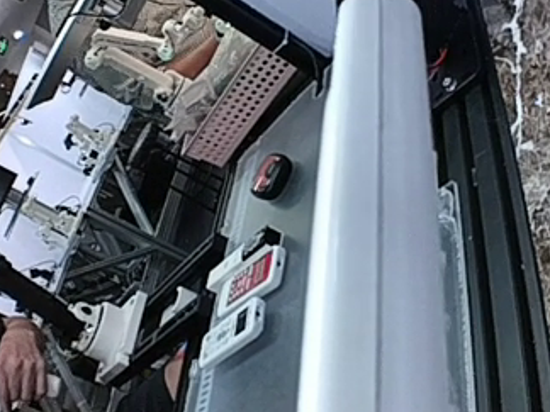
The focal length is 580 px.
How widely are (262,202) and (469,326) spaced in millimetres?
480

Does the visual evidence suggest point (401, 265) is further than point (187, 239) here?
No

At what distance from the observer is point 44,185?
142.86 inches

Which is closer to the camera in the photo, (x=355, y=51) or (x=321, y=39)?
(x=355, y=51)

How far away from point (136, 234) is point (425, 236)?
3.655 metres

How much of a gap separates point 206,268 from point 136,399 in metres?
0.278

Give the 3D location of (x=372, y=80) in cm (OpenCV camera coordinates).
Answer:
(1.5, -1.9, 8.7)

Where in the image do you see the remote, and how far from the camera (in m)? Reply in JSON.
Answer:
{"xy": [235, 333], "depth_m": 0.647}

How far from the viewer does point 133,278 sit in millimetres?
3641

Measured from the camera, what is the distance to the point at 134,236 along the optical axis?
3.599 m

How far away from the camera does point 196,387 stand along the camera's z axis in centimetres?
72.6

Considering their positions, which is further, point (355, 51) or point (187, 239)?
point (187, 239)

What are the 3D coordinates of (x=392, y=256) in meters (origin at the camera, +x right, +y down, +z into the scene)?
(0.014, 0.006, 0.068)

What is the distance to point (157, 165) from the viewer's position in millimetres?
3867

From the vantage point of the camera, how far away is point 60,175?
12.334ft

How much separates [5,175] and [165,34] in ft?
8.293

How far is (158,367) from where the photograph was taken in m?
0.931

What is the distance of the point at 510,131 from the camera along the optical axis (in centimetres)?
42.5
